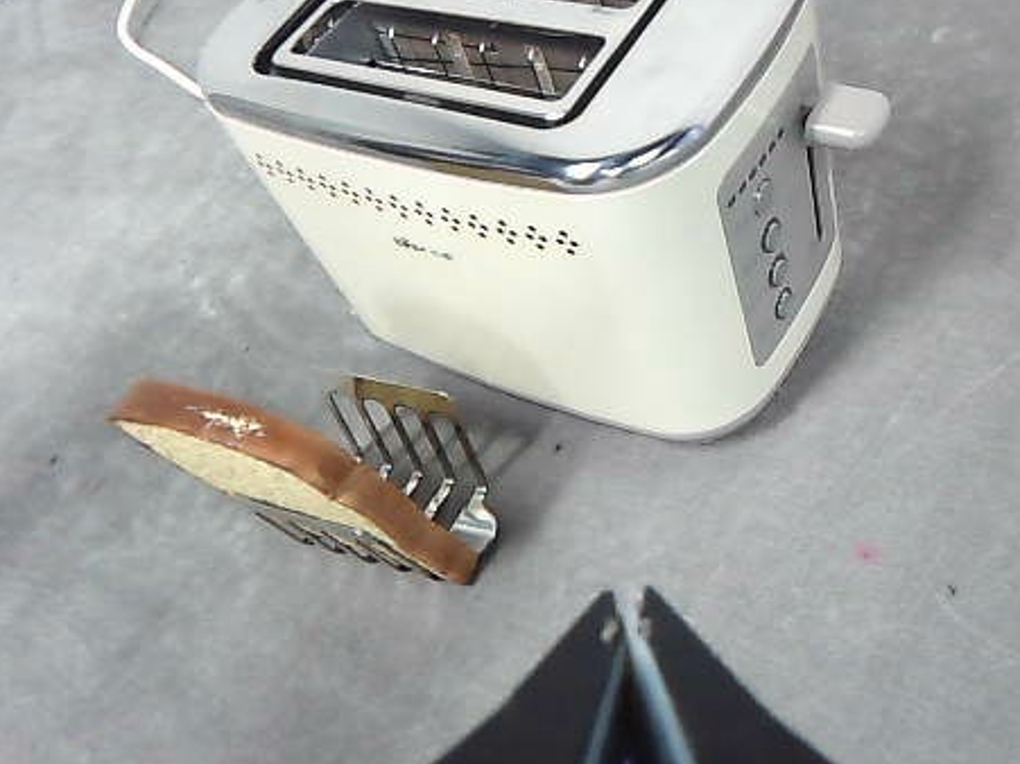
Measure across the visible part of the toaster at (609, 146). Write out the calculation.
Physical span ~ 28.2 cm
Edges: (221, 21), (839, 221)
Apparent span = sqrt((839 - 221)**2 + (221 - 21)**2) = 650 px
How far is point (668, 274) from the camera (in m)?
0.374
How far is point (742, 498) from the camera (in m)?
0.460
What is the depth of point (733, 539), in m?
0.450
